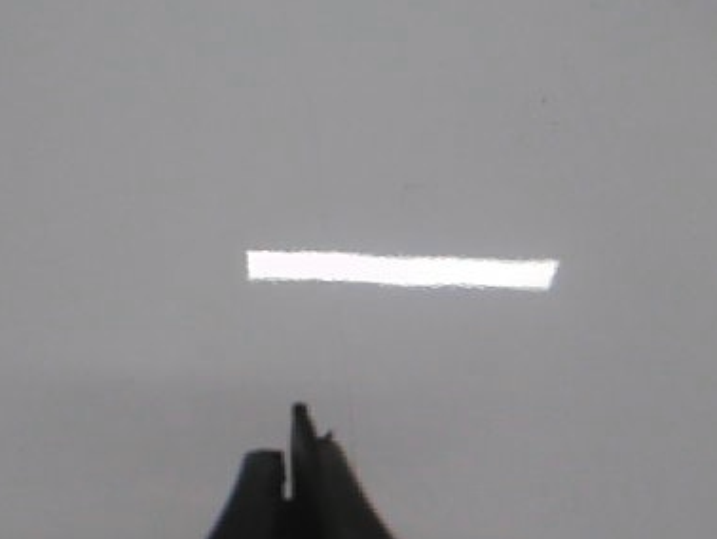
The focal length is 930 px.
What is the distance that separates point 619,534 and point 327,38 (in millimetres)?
194

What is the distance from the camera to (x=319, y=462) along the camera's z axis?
0.11 meters

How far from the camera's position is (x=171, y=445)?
12.46 inches

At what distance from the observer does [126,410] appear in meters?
0.32

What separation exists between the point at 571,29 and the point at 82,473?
22.8cm

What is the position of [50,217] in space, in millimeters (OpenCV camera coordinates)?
(-108, -18, 319)

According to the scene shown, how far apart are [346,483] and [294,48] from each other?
0.25 metres

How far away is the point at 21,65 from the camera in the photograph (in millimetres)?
322

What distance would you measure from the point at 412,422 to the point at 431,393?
0.01 meters

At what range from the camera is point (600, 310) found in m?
0.33

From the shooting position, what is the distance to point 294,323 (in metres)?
0.32

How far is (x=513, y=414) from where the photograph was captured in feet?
1.05

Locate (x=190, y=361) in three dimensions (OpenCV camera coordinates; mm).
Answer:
(-58, 32, 318)

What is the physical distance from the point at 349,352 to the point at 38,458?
113mm

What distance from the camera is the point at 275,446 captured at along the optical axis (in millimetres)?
317

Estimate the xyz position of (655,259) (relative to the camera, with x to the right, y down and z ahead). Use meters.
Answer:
(0.100, -0.004, 0.327)

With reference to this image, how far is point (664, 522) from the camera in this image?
0.32 meters

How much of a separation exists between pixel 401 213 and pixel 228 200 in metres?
0.06
